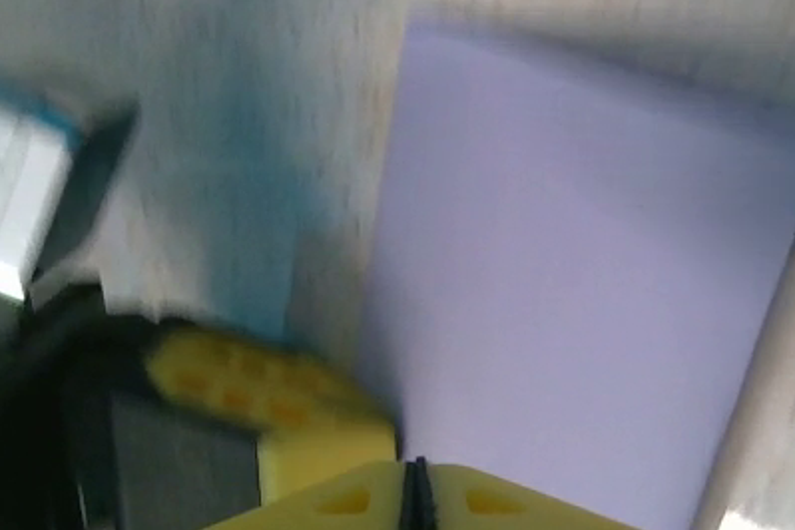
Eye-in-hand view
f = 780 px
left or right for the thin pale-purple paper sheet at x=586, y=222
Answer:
Right
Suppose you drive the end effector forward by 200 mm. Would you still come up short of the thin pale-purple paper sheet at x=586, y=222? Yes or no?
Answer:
No
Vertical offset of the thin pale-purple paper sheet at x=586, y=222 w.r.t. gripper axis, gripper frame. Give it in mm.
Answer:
5 mm up
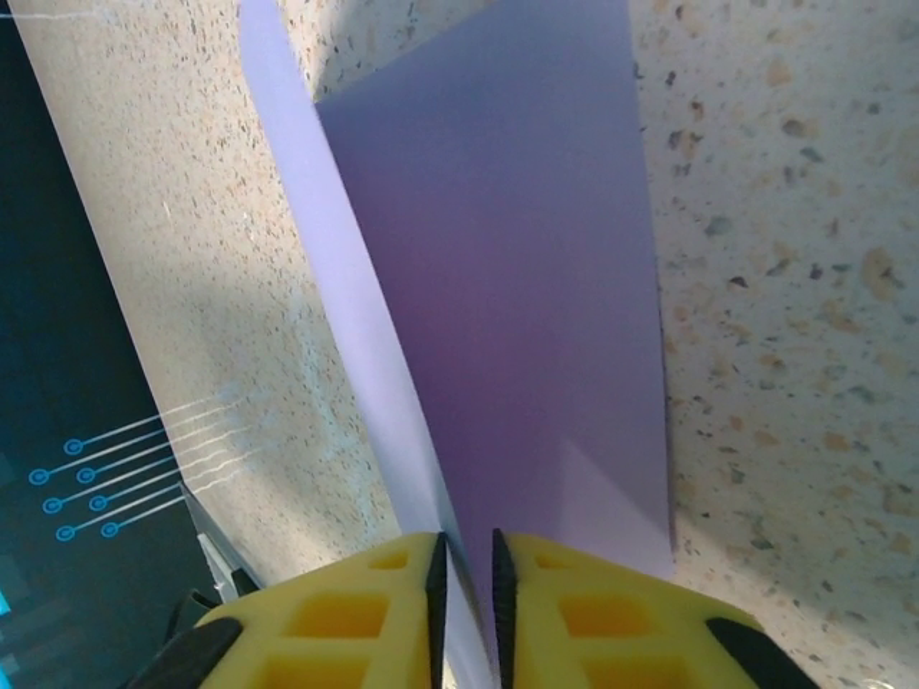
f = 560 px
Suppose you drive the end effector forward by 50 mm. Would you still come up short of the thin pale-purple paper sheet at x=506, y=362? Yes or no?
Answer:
No
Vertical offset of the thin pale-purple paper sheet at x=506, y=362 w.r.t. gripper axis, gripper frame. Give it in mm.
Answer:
24 mm up
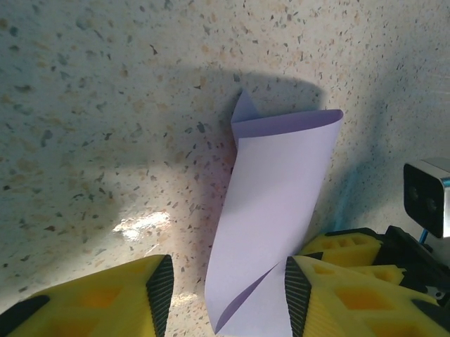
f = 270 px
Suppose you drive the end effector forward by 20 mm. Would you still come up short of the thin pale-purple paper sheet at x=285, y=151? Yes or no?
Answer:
Yes
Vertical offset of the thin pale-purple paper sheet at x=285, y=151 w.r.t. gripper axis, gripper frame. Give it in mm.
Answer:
22 mm up
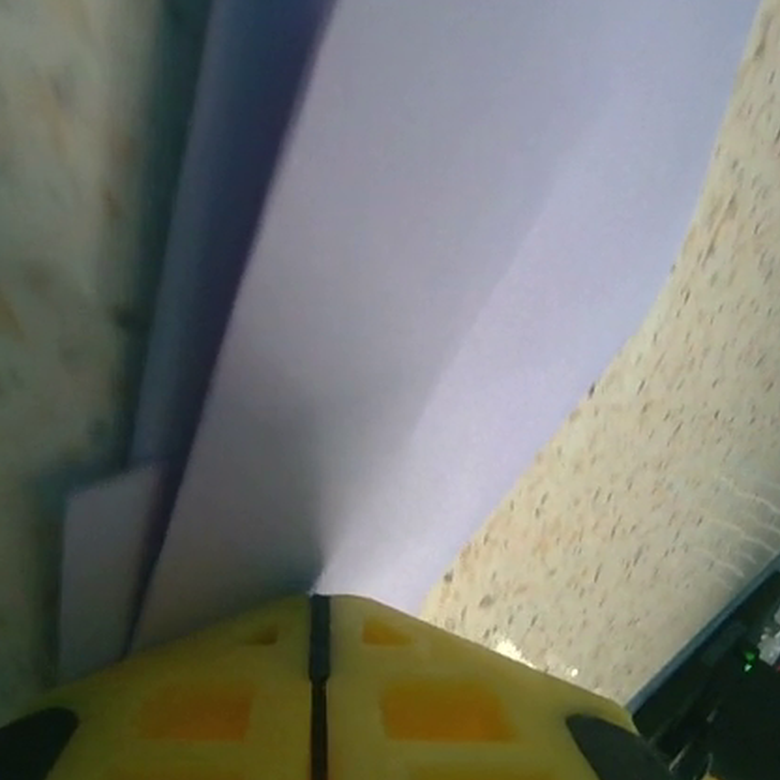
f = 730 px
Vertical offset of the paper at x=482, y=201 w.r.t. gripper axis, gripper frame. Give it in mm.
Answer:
52 mm up
